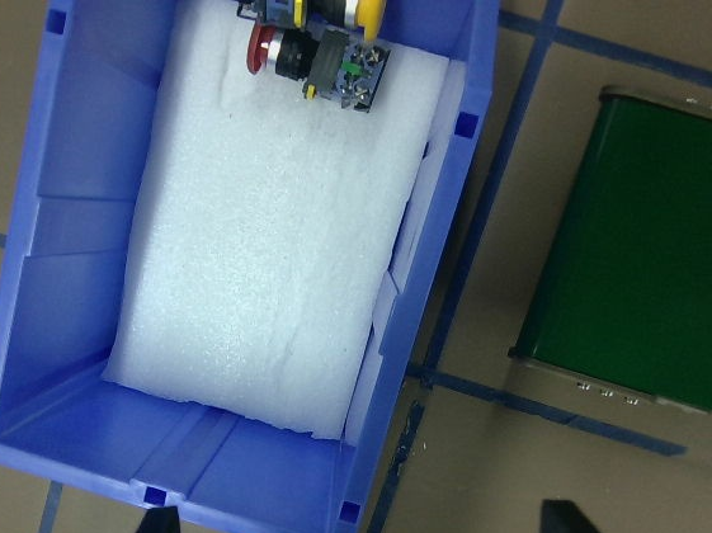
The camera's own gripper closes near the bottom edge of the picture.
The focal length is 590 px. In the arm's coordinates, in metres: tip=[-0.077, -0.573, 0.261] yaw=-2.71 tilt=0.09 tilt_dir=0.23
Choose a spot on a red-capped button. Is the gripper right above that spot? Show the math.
Red-capped button: at (262, 48)
Where the gripper would land: (361, 377)
Gap right in the picture ≈ -0.054 m
Gap up in the picture ≈ 0.187 m
Picture right, in the arm's axes = (cos(yaw), sin(yaw)) = (cos(-2.71), sin(-2.71)) = (-0.908, -0.418)
Picture up, in the arm's axes = (-sin(yaw), cos(yaw)) = (0.418, -0.908)
Move = gap right × picture right + gap up × picture up = -0.054 × (-0.908, -0.418) + 0.187 × (0.418, -0.908) = (0.127, -0.147) m
New position = tip + move = (-0.077, -0.573) + (0.127, -0.147) = (0.050, -0.720) m
Distance to move = √(0.127² + (-0.147)²) = 0.194 m
Lined up (within 0.02 m)? 0.194 ≥ 0.02, so no
